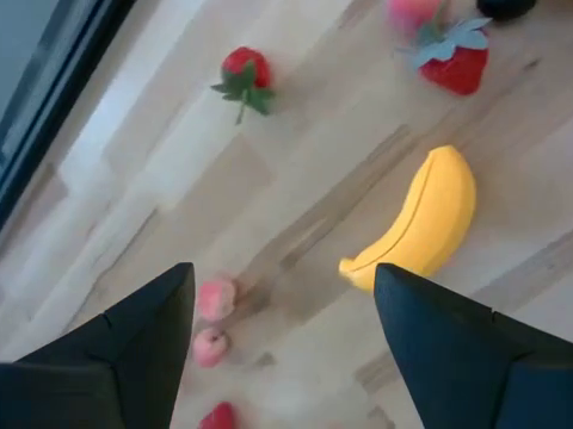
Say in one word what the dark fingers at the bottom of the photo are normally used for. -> Gripping
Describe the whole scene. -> A banana, some strawberries and a few small pink round objects are spread over a pale wooden surface. Two dark gripper fingers reach in from the bottom of the view. A dark strip runs diagonally across the top left corner.
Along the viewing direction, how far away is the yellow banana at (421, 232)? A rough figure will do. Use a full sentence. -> Looking through the camera, the yellow banana at (421, 232) is about 208 millimetres away.
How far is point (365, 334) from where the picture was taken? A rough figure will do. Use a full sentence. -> Point (365, 334) lies at roughly 259 millimetres from the camera.
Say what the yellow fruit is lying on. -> A pale wooden surface
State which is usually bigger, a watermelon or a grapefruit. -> A watermelon is usually bigger than a grapefruit.
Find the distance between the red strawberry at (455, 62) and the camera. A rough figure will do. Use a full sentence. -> The red strawberry at (455, 62) is at a depth of 196 millimetres.
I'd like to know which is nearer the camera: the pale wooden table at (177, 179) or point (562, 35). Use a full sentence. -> From the camera's viewpoint, the closer of the pale wooden table at (177, 179) and point (562, 35) is point (562, 35).
